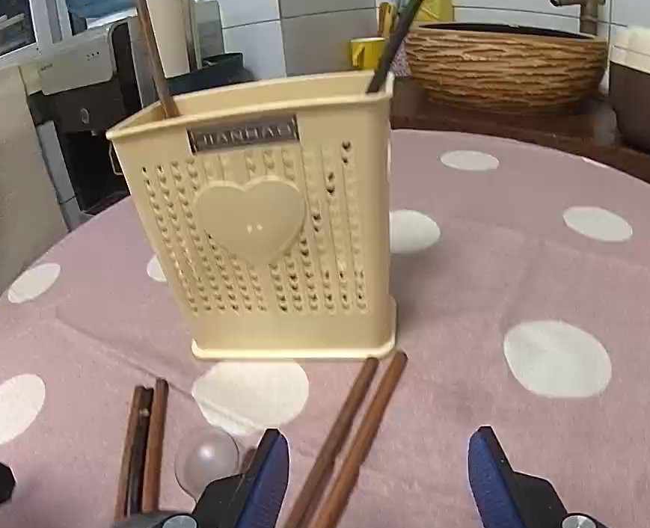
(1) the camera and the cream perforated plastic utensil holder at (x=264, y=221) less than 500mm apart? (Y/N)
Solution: Y
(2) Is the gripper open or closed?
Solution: Open
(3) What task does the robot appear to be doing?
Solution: Putting utensils into a holder
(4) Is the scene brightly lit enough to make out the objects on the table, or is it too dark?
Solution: Bright enough
